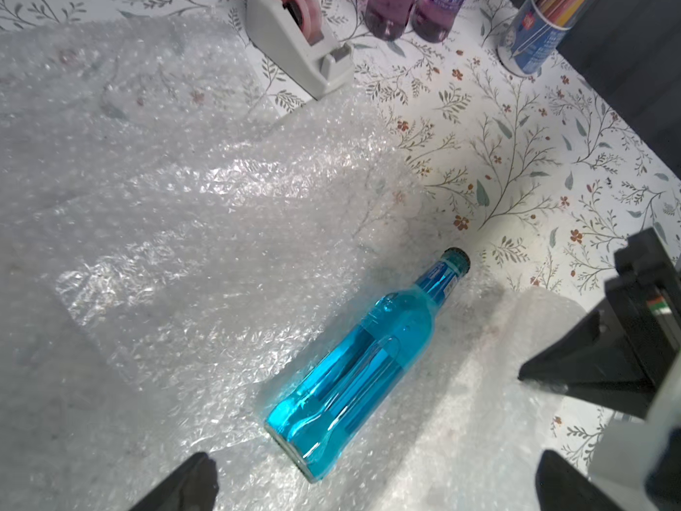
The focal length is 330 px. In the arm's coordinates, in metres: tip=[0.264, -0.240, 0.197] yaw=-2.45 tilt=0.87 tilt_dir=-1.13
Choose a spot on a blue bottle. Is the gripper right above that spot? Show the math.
Blue bottle: at (315, 422)
Where the gripper would land: (318, 439)
Offset right in the picture: about -0.002 m
Offset up in the picture: about 0.008 m
Picture right, in the arm's axes = (cos(yaw), sin(yaw)) = (cos(-2.45), sin(-2.45)) = (-0.770, -0.638)
Picture up, in the arm's axes = (-sin(yaw), cos(yaw)) = (0.638, -0.770)
Move = offset right * picture right + offset up * picture up = -0.002 * (-0.770, -0.638) + 0.008 * (0.638, -0.770) = (0.007, -0.005) m
Goal = tip + move = (0.264, -0.240) + (0.007, -0.005) = (0.271, -0.245) m
Distance to move = sqrt(0.007^2 + (-0.005)^2) = 0.009 m
Lined up (within 0.02 m)? 0.009 < 0.02, so yes
